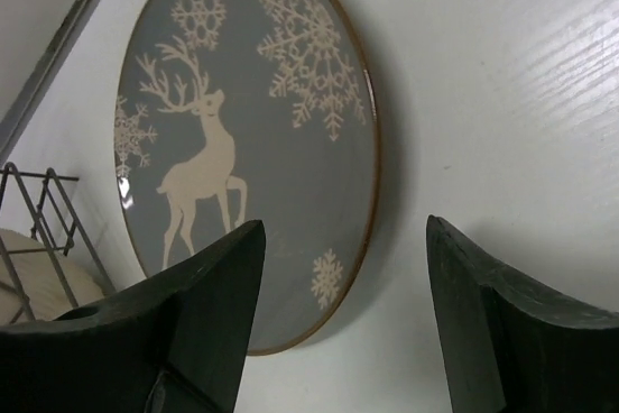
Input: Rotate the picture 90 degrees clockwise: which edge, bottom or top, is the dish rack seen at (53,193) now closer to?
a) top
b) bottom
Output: a
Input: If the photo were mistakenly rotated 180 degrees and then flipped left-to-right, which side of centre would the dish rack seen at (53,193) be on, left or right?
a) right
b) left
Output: b
